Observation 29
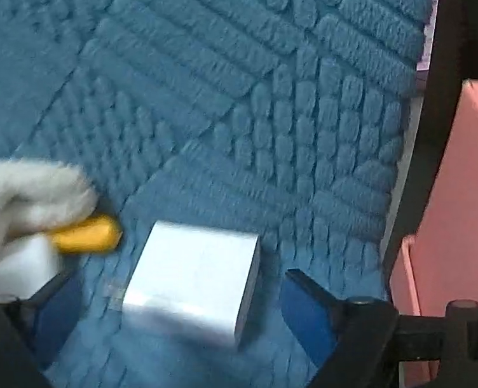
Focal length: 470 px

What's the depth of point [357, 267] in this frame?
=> 0.234 m
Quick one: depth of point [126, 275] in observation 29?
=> 0.244 m
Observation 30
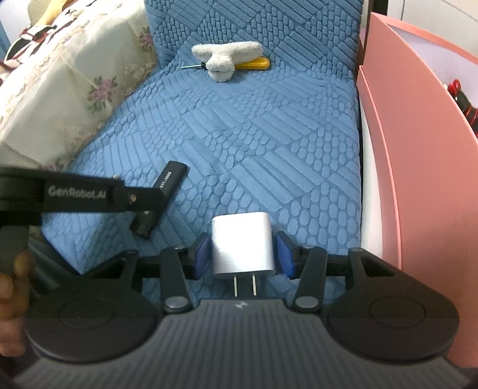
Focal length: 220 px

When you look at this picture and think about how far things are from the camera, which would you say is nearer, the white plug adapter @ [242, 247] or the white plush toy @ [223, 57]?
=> the white plug adapter
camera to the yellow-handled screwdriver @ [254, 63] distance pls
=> 0.307 m
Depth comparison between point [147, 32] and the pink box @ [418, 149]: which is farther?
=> point [147, 32]
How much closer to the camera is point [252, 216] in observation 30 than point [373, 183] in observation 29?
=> 0.070 m
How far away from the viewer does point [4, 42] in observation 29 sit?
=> 0.182 m
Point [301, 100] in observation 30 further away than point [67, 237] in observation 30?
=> yes
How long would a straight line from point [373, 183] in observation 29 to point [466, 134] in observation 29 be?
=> 0.069 m
